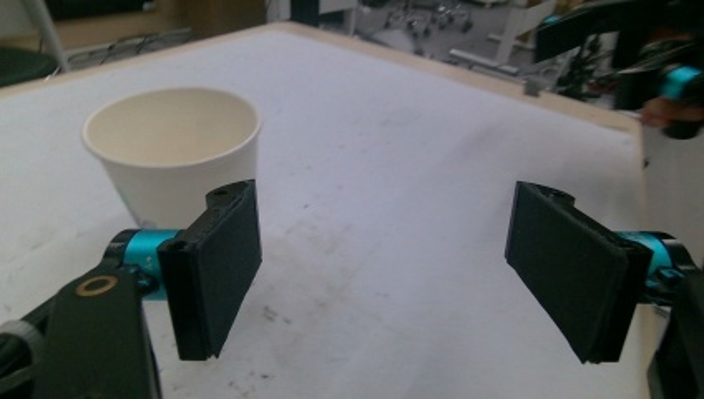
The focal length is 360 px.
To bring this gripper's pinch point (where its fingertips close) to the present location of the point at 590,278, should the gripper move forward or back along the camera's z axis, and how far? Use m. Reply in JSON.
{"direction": "back", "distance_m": 0.044}

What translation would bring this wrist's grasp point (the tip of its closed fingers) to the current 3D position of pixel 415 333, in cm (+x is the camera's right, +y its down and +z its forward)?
(2.2, 5.9, 6.4)

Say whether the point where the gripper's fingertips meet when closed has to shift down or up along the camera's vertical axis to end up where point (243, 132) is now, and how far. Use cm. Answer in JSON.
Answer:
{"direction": "up", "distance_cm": 4.1}

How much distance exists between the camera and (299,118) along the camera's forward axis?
338mm

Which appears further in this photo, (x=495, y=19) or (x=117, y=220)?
(x=495, y=19)

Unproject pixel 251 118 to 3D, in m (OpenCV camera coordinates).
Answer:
(-0.048, -0.038, 0.170)

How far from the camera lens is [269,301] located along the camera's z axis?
0.605ft

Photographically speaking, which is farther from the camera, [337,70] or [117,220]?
[337,70]

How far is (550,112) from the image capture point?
16.30 inches

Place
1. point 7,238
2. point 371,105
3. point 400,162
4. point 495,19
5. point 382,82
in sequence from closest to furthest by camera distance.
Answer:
1. point 7,238
2. point 400,162
3. point 371,105
4. point 382,82
5. point 495,19

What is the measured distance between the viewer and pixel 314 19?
4.251 feet

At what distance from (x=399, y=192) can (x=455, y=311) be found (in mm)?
101

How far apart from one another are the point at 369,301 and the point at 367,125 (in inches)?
7.68

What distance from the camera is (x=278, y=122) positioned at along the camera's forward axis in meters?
0.329

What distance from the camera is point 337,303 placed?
187 millimetres

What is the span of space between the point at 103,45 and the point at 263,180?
2580 mm

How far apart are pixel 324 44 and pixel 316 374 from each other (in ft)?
1.561

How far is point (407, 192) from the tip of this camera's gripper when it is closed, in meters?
0.156

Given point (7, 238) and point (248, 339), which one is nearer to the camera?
point (248, 339)

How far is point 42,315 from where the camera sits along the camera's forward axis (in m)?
0.061

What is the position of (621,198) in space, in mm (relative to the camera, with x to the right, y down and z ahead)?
(215, 0, 286)

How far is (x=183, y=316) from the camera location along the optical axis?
0.233 ft

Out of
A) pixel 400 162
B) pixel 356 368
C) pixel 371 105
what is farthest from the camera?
pixel 371 105

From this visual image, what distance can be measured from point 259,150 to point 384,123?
0.123m

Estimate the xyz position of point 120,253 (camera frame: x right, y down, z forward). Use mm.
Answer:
(-51, 12, 79)

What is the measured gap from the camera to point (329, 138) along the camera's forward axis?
1.032ft

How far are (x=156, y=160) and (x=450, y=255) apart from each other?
173mm
